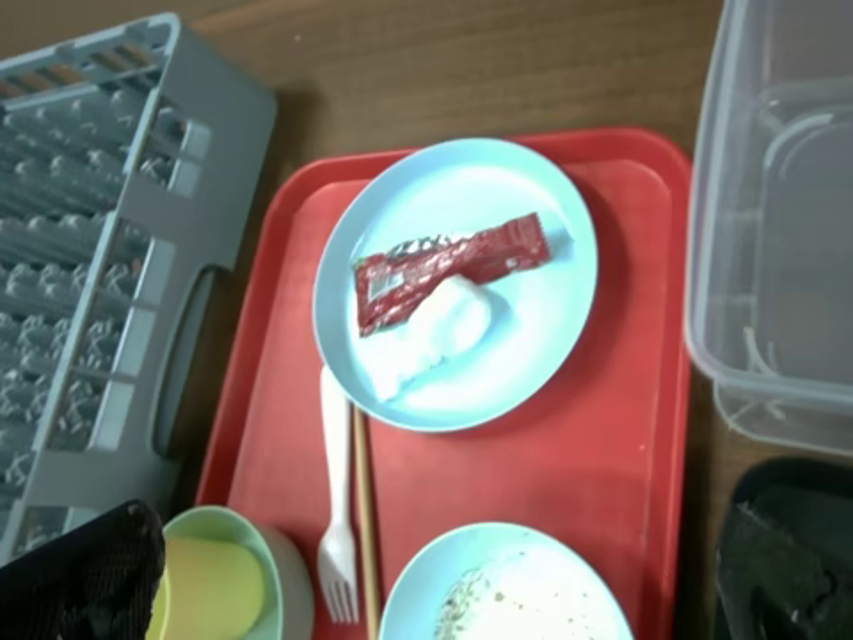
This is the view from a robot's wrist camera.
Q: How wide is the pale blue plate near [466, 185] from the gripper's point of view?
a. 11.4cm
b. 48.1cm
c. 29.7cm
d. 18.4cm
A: d. 18.4cm
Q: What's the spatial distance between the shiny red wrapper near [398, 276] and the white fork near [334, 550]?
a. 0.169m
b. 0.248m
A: a. 0.169m
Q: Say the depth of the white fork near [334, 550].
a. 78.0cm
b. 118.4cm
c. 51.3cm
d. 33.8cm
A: d. 33.8cm
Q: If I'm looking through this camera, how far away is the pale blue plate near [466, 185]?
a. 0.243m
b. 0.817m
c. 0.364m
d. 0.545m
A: c. 0.364m
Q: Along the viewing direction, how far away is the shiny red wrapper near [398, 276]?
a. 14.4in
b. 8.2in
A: a. 14.4in
